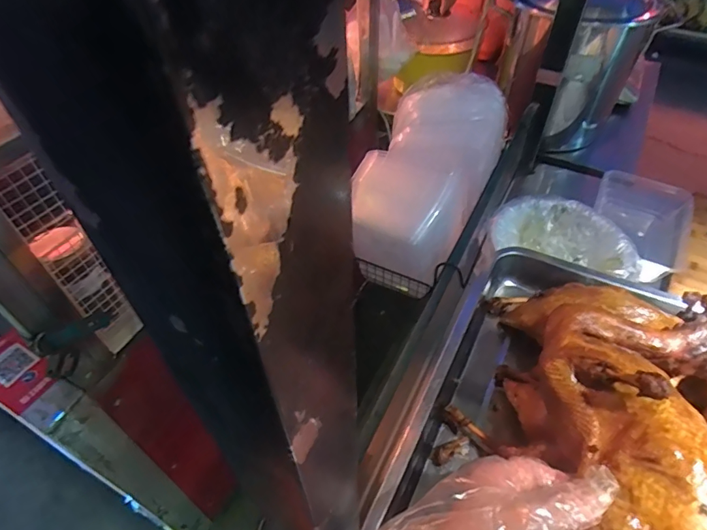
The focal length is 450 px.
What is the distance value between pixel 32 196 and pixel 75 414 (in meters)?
0.272

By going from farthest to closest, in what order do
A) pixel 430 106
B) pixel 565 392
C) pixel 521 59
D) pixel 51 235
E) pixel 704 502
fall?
pixel 521 59 > pixel 430 106 > pixel 51 235 > pixel 565 392 > pixel 704 502

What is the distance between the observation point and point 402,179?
22.37 inches

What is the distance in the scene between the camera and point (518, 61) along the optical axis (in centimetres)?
93.4

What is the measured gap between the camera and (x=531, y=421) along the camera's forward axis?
0.405 m

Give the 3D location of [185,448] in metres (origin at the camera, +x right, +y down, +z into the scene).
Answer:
(-0.293, 0.320, 0.790)

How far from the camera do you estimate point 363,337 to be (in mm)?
1121

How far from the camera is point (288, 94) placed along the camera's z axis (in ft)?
0.209

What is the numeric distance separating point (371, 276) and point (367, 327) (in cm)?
50.2

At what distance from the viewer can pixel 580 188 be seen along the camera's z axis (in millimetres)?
873

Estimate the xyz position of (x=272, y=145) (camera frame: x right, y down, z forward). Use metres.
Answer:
(-0.011, -0.017, 0.064)

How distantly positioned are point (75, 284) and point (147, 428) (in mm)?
284

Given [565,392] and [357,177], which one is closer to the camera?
[565,392]

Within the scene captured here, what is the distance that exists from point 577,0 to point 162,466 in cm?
100.8

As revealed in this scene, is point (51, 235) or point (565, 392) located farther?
point (51, 235)

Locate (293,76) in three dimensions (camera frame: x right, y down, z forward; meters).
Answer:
(-0.008, -0.027, 0.064)

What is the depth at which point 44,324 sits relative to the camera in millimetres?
478

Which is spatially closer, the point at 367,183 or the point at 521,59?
the point at 367,183

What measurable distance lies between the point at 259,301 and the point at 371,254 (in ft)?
1.748

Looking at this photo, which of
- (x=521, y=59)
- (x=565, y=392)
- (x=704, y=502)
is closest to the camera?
(x=704, y=502)

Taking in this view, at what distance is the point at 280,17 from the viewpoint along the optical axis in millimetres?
59

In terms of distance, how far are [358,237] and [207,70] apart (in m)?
0.537

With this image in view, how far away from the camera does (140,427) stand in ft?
2.202
